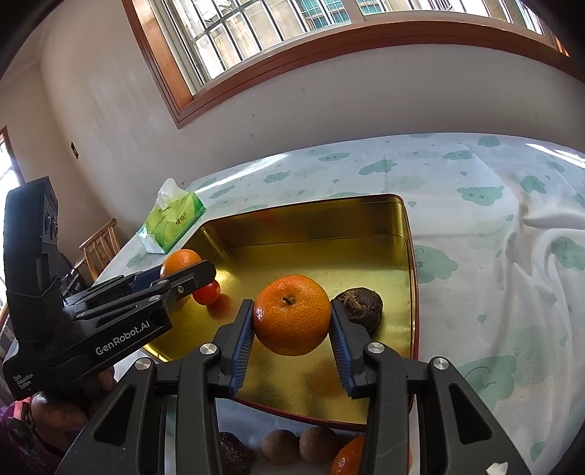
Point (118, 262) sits 465 millimeters from the camera.
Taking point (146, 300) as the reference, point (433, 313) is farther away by 38 millimeters.
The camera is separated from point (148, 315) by 91 millimeters.
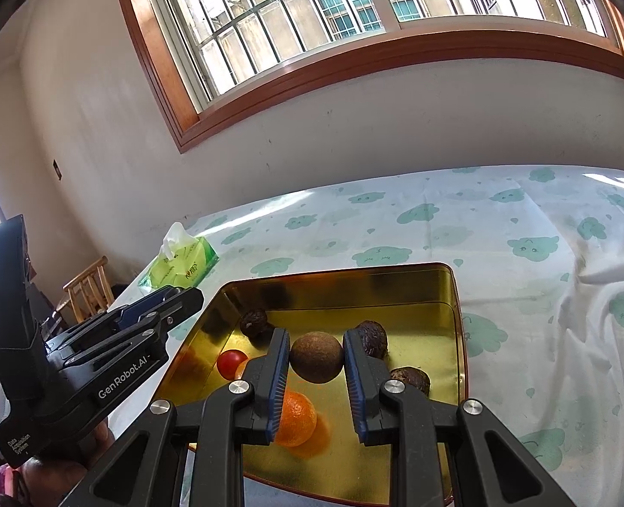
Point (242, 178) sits 795 millimeters from the camera.
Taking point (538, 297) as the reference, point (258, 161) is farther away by 562 millimeters.
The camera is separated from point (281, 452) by 157 millimeters.
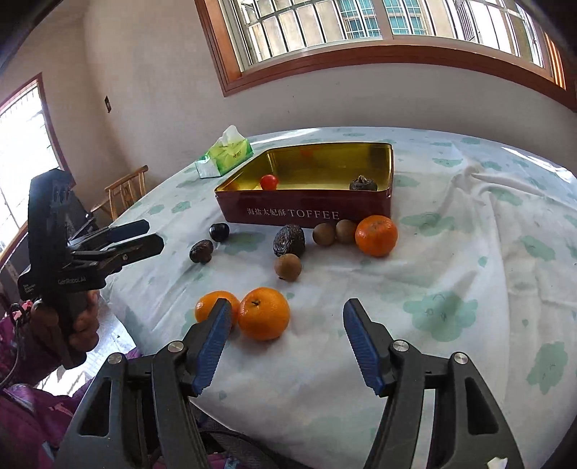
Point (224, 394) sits 134 millimeters from the camera.
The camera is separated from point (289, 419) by 112 millimeters.
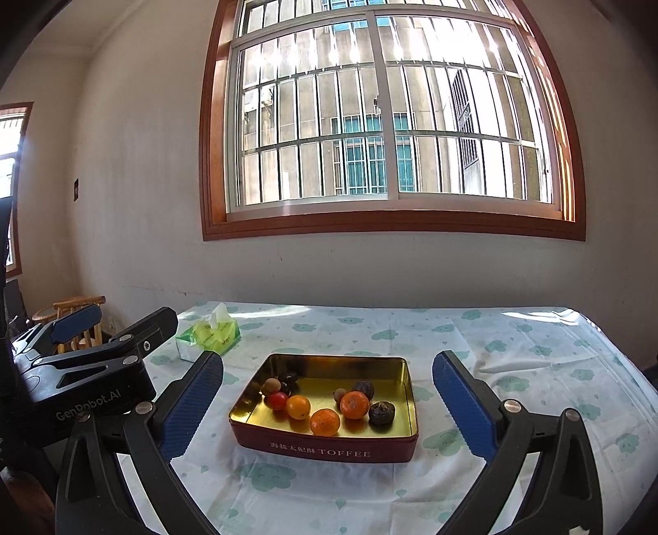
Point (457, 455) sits 228 millimeters from the camera.
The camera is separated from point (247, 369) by 459 millimeters.
